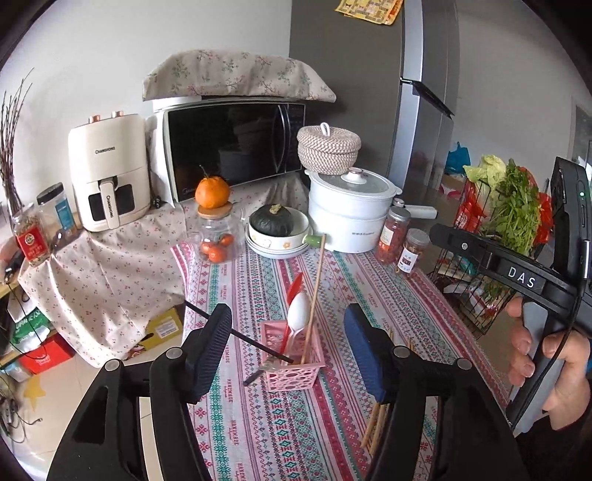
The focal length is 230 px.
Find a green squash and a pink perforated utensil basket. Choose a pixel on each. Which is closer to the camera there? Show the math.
Green squash: at (272, 219), depth ≈ 53.9 cm
Pink perforated utensil basket: at (295, 376), depth ≈ 27.8 cm
Compare the depths: 27.8 < 53.9
Answer: pink perforated utensil basket
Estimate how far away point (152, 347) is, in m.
0.633
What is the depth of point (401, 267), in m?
0.528
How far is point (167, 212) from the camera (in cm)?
58.0
